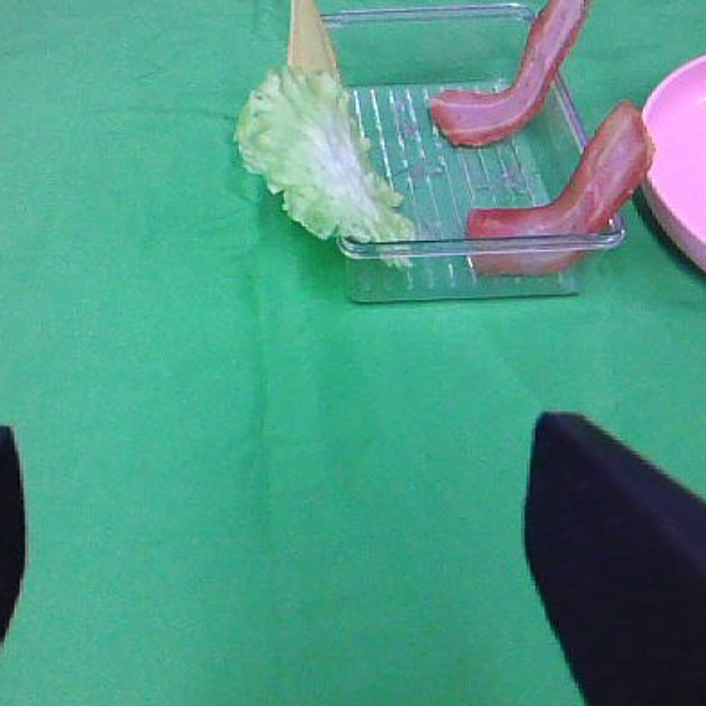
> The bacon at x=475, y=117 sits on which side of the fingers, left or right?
The bacon at x=475, y=117 is positioned to the gripper's right.
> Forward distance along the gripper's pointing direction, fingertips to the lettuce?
Measured along the approach axis, the fingertips are short of the lettuce by 32.6 centimetres.
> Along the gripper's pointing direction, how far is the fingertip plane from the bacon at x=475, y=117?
To be level with the bacon at x=475, y=117, the gripper must still advance 42.0 centimetres.
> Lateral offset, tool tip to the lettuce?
The left/right displacement of the lettuce relative to the tool tip is 1.9 centimetres right.
